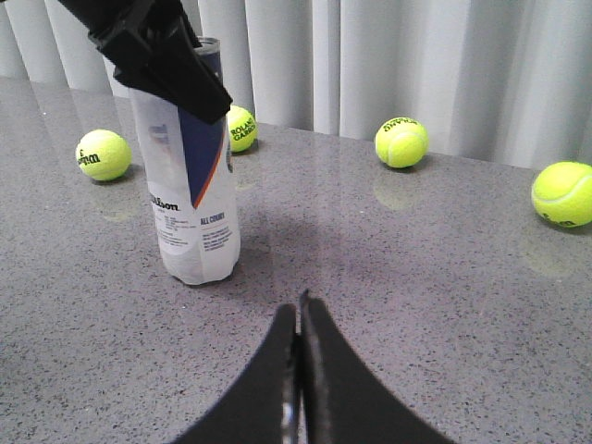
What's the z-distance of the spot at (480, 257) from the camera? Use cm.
45.0
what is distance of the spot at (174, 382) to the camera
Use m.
0.336
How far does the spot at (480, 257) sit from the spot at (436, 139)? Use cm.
26.5
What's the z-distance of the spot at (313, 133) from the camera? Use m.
0.742
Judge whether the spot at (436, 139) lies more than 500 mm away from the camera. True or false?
true
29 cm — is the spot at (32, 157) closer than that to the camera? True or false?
false
